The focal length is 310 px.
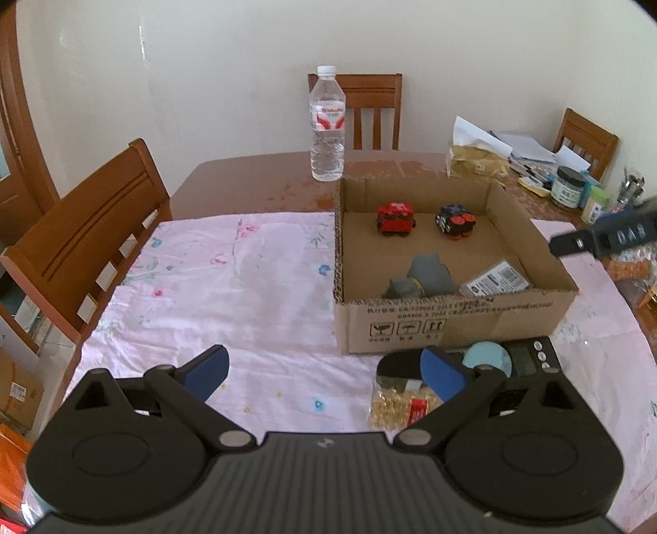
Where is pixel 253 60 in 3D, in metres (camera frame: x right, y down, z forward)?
(-0.300, -0.900, 1.019)

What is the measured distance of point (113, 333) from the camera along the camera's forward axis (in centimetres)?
30.2

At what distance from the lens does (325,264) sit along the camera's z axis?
385 mm

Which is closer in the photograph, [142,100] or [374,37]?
[374,37]

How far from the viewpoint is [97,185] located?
42.2 cm

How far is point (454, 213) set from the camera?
394 mm

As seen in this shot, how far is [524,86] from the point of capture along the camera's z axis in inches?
39.87

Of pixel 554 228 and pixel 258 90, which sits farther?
pixel 258 90

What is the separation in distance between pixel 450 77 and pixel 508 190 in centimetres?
87.6

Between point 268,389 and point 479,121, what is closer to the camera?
point 268,389

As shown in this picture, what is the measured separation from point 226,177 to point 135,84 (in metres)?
1.05

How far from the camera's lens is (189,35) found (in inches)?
35.50

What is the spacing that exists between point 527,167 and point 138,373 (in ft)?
2.83

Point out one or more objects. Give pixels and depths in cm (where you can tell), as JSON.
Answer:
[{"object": "water bottle", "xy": [327, 131]}, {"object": "labelled grey packet", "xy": [494, 283], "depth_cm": 31.1}, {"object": "pale blue lid", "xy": [488, 358]}, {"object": "dark scale", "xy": [529, 355], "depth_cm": 26.0}, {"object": "cardboard box", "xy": [451, 324], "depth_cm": 25.4}, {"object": "red toy car", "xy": [395, 219], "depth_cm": 38.9}]

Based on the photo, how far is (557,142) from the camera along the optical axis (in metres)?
1.10

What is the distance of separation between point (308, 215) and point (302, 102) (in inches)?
37.74

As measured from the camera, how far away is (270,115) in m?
1.20

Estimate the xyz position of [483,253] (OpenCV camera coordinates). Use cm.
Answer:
(21.4, -3.1, 37.5)
